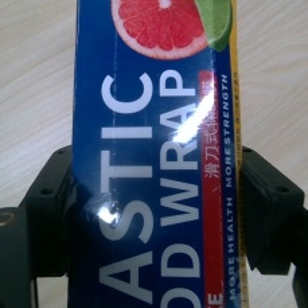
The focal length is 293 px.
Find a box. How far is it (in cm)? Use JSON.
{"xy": [155, 154], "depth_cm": 8.3}
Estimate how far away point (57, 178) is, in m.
0.080
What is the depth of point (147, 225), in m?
0.080
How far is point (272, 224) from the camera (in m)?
0.072
